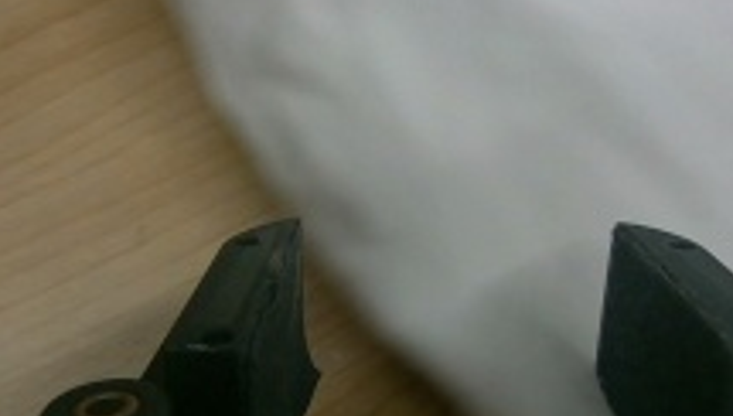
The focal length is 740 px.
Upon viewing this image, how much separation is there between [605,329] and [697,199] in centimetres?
6.0

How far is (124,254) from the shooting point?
0.133 m

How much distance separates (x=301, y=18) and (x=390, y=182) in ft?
0.155

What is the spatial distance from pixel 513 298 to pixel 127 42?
9.5 cm

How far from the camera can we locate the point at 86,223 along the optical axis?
135mm

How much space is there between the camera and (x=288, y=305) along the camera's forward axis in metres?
0.093

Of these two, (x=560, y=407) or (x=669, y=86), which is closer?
(x=560, y=407)

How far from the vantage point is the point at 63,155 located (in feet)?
0.466

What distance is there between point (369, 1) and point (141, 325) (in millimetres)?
89

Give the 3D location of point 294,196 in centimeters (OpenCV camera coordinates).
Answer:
(-1.3, -0.2, 14.1)

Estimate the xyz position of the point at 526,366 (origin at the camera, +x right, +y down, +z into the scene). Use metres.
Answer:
(0.026, 0.026, 0.118)

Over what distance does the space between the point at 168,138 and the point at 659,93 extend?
10.4cm

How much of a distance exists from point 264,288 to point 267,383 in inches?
0.43

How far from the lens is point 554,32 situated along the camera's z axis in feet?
0.546

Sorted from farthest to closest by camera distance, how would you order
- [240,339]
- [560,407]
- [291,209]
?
[291,209] → [560,407] → [240,339]

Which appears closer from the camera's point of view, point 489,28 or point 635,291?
point 635,291

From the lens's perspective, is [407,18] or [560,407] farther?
[407,18]

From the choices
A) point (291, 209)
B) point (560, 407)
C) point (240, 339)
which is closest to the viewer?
point (240, 339)

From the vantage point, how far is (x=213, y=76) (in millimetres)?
154

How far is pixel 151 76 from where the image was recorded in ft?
0.503

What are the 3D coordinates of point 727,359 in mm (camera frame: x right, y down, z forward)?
(36, 15, 71)

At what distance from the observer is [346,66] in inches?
6.28

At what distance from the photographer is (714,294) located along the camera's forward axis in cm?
8.1
